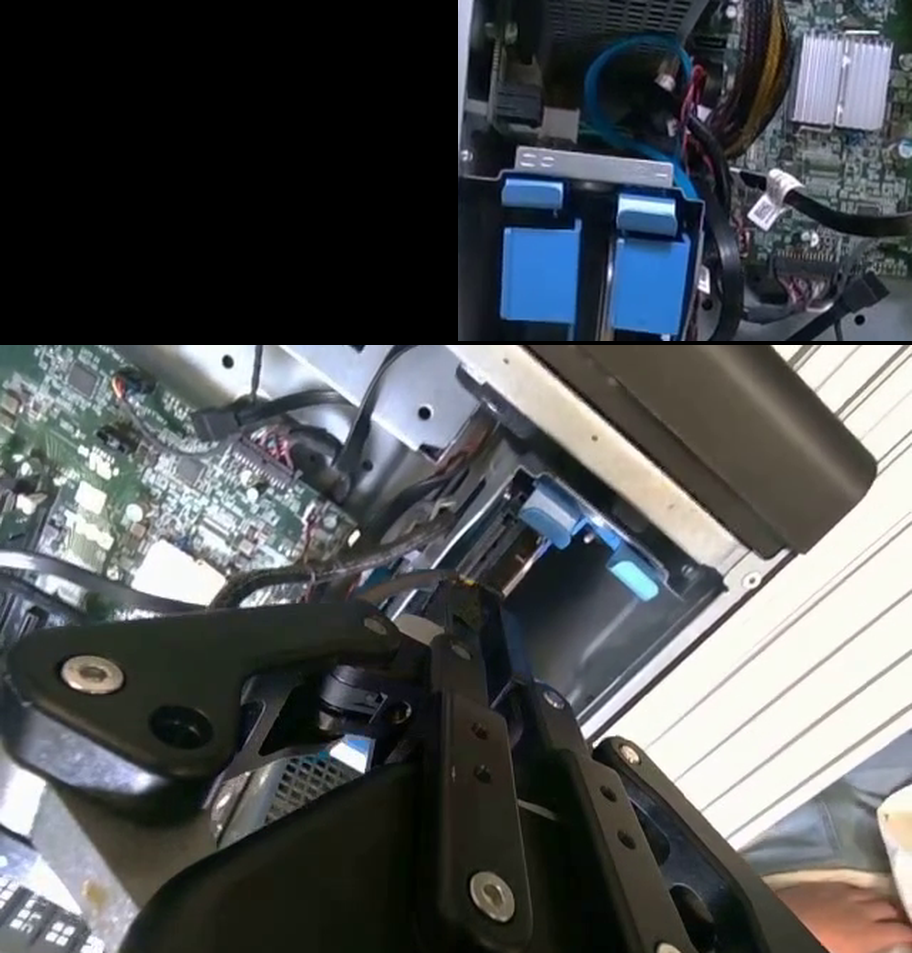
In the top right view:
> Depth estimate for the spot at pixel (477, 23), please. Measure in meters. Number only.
0.173
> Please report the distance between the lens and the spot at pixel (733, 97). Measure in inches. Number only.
10.3
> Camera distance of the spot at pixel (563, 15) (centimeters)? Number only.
21.9
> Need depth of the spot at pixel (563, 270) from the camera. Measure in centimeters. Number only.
17.4
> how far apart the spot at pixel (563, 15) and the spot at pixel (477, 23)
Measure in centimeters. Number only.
5.0
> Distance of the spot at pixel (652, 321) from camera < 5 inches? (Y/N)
N.
